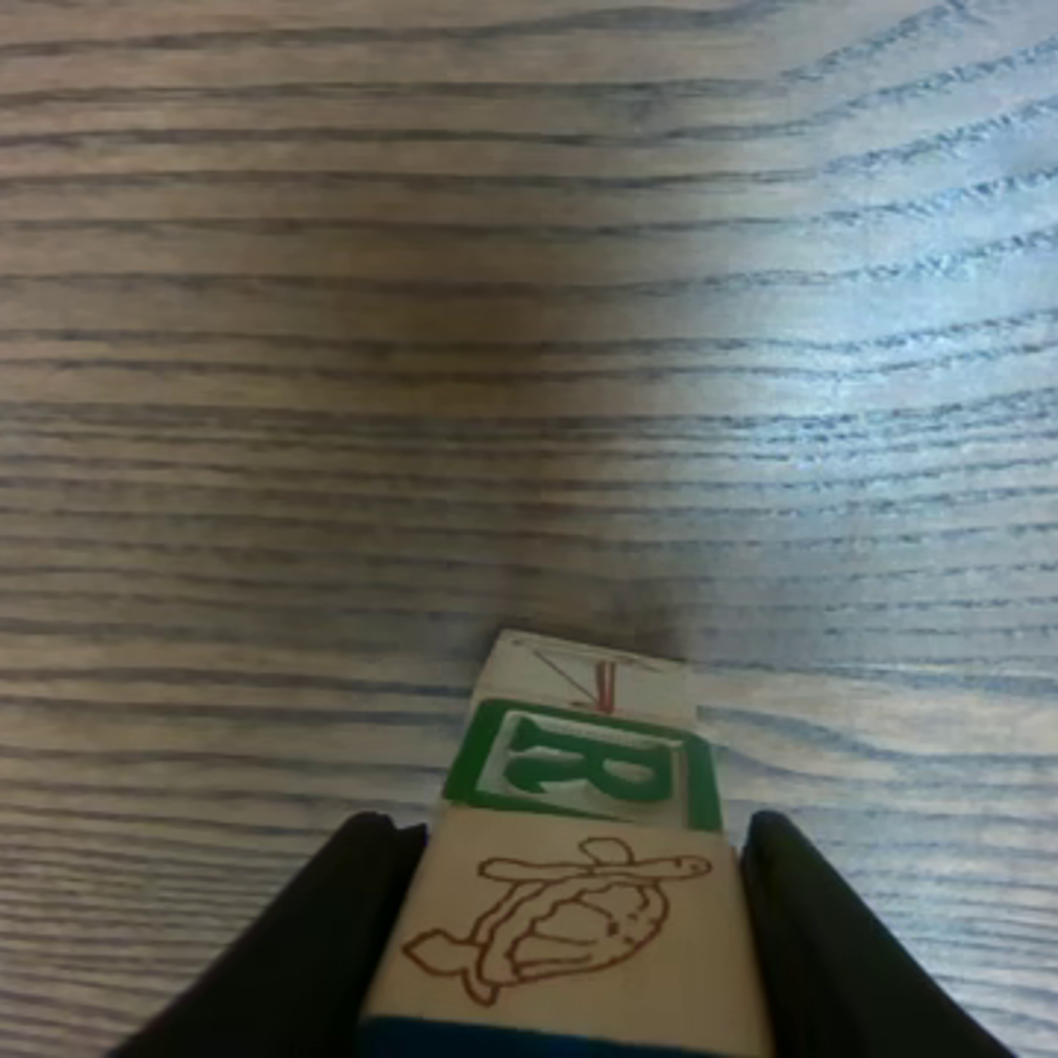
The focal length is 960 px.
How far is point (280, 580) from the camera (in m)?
0.16
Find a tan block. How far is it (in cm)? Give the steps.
Position in the image: (571, 936)
Edges: (403, 909), (751, 947)
Apparent size = √((751 − 403)² + (947 − 909)²) = 350 px
Real size ≈ 2.8 cm
Distance from the camera = focal length × real size ÷ apparent size = 960 × 2.8 ÷ 350 = 7.7 cm
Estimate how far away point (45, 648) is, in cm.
16.5
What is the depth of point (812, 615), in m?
0.15
